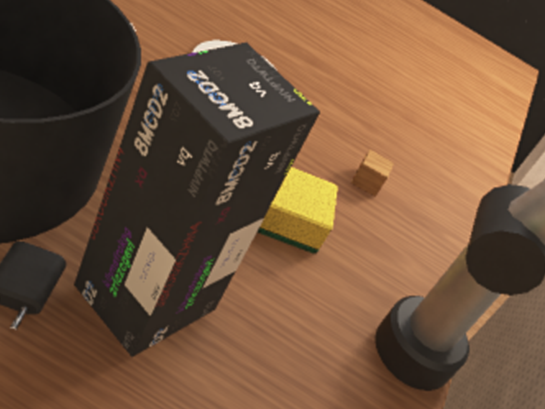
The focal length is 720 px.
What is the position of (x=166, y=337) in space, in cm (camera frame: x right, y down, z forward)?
(-7.2, 9.0, 51.0)

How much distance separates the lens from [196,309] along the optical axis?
51.1 centimetres

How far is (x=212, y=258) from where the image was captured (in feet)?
1.52

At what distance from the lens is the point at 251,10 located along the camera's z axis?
87.1 cm

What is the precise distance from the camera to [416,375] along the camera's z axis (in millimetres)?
543

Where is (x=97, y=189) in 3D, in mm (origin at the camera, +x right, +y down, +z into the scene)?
(-136, -12, 582)

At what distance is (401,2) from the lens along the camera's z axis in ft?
3.48

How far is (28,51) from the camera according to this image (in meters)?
0.62

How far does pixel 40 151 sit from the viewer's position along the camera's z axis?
46.3 centimetres

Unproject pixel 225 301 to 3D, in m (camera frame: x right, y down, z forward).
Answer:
(-0.034, 0.072, 0.551)

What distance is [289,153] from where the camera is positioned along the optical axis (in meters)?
0.43

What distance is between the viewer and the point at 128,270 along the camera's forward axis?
461mm
